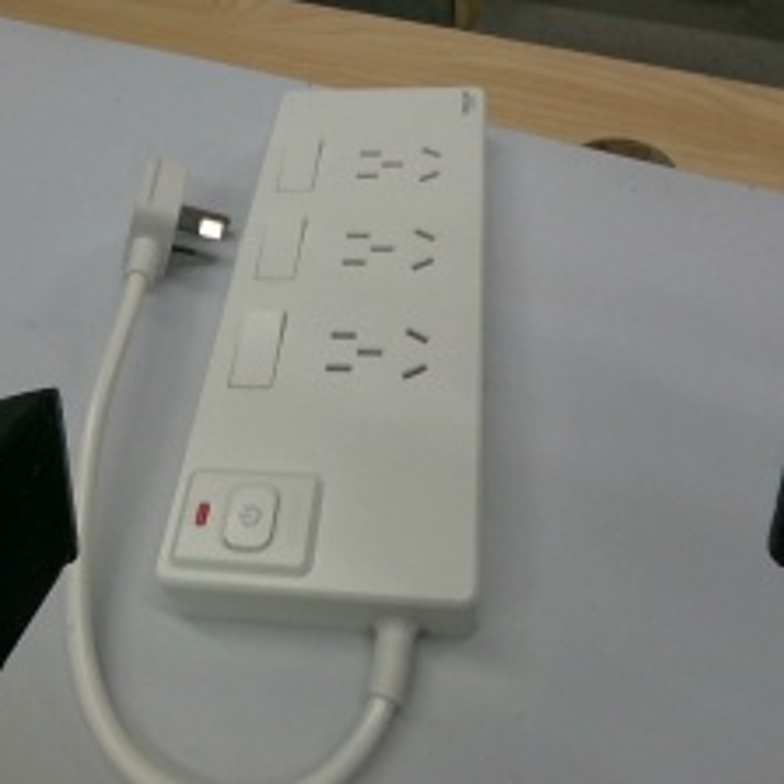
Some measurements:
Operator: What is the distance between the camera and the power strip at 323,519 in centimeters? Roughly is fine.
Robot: 20 cm
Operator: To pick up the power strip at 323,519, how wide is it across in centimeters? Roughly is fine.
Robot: 8 cm
